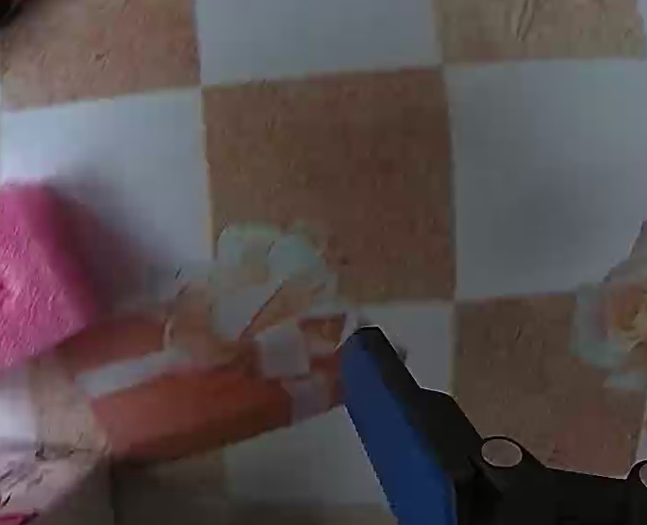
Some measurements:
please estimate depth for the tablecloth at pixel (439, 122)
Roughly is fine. 15 centimeters
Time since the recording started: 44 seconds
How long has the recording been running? 44 seconds
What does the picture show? A blue and black gripper finger over a brown and white checked surface with printed pictures on it, with a pink object at the left edge.
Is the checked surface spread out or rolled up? Spread out
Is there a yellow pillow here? No
